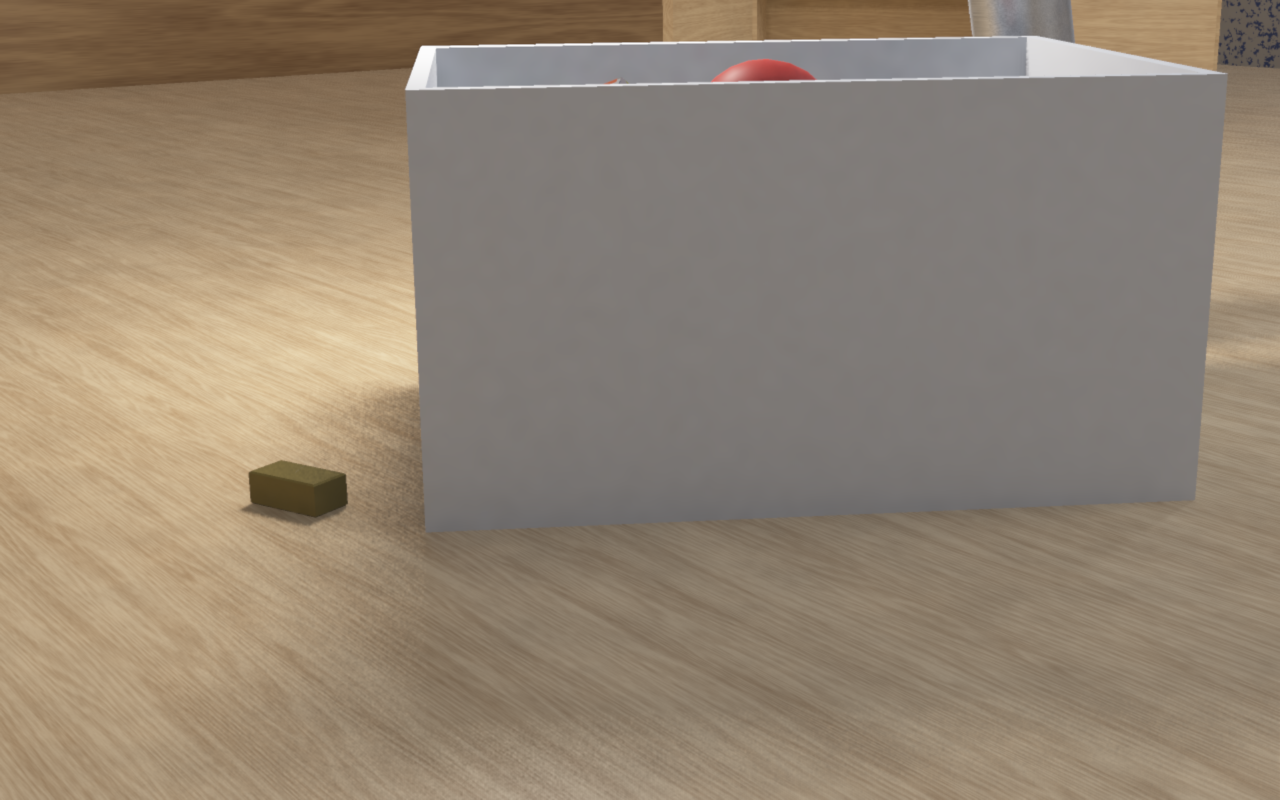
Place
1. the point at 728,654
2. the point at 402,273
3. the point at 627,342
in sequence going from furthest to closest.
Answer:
the point at 402,273
the point at 627,342
the point at 728,654

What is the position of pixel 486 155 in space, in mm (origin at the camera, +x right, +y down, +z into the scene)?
(-73, -116, 833)

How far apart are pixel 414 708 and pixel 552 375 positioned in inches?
9.04

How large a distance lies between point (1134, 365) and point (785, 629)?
262 millimetres

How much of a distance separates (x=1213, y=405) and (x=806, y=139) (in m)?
0.392

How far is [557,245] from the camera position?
2.781ft

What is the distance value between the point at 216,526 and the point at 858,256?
13.86 inches

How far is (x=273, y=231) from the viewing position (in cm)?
175.0

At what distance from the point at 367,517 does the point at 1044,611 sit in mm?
347

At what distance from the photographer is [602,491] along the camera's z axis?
2.896 ft

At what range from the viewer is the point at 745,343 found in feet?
2.852

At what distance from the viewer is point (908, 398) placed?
2.904 feet

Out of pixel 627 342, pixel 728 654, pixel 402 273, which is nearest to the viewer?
pixel 728 654

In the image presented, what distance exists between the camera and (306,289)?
4.820 ft

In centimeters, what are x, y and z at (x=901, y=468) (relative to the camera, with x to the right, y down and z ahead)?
(13.4, 3.5, 89.5)

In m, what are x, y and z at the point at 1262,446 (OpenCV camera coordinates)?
(0.358, 0.027, 1.006)

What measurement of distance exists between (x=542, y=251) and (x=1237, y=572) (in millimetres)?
361

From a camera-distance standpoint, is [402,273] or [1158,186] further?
[402,273]

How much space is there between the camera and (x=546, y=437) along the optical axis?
87.2 centimetres

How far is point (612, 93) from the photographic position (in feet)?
2.726

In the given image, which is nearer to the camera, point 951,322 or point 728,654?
point 728,654

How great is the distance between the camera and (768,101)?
839 mm

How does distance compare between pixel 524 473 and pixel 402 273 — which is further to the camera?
pixel 402 273
